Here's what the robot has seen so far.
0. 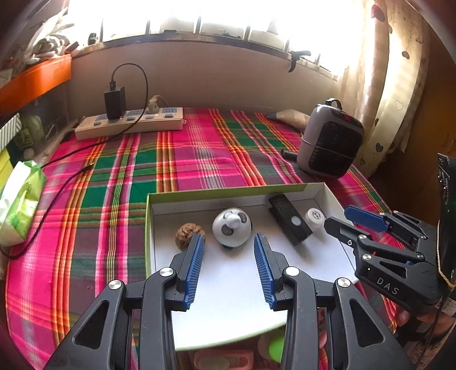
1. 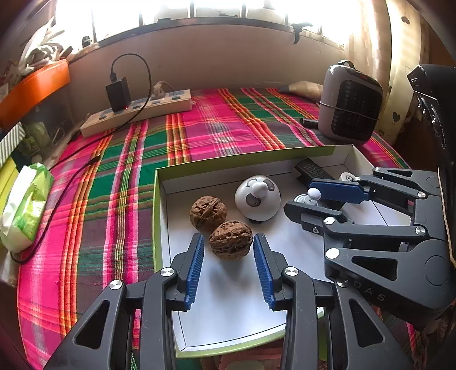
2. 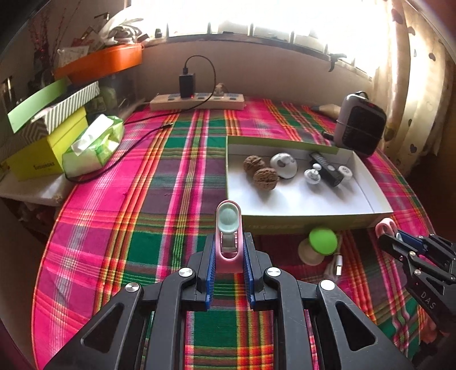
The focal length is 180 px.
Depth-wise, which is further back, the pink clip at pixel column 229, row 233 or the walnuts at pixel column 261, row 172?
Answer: walnuts
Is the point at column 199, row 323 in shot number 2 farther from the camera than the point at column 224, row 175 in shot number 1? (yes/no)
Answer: no
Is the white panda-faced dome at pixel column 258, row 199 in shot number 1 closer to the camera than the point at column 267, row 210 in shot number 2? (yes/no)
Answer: yes
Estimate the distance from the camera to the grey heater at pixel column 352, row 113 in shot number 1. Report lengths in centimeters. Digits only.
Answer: 20.5
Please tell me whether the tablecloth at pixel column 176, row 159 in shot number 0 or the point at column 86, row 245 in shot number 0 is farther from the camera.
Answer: tablecloth at pixel column 176, row 159 in shot number 0
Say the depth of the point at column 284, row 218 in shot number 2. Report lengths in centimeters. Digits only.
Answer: 15.7
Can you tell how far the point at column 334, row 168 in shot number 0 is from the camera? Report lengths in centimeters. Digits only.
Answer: 28.3
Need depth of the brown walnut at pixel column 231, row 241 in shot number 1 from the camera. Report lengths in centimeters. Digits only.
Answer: 11.4
